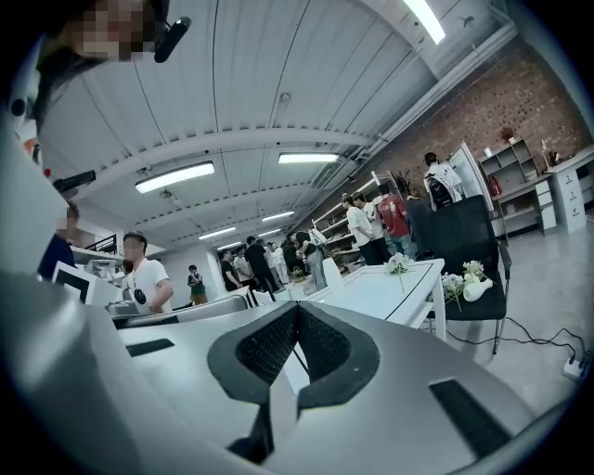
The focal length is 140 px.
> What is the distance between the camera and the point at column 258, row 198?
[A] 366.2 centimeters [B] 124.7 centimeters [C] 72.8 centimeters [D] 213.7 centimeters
A
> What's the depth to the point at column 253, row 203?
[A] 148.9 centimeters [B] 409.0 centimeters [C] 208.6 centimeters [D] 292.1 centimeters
B
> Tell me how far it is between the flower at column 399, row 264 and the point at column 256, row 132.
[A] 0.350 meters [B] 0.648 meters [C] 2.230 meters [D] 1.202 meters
C
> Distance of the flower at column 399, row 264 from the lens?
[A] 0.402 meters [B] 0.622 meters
B
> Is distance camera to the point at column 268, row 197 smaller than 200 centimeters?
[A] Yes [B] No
B
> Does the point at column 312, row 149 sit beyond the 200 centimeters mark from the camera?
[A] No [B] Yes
B
